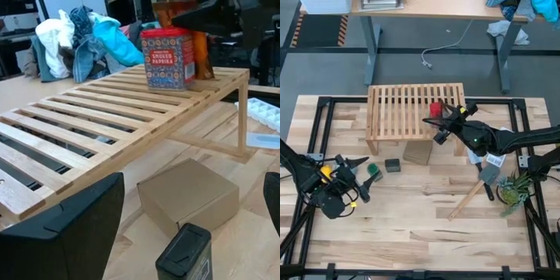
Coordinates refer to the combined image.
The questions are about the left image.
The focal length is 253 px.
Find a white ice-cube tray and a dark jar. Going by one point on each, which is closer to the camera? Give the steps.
White ice-cube tray: pixel (270, 116), depth ≈ 63.1 cm
Dark jar: pixel (184, 253), depth ≈ 23.5 cm
Comparison: 23.5 < 63.1
Closer: dark jar
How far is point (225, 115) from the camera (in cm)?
71.4
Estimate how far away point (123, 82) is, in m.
0.464
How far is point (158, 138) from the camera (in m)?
0.288
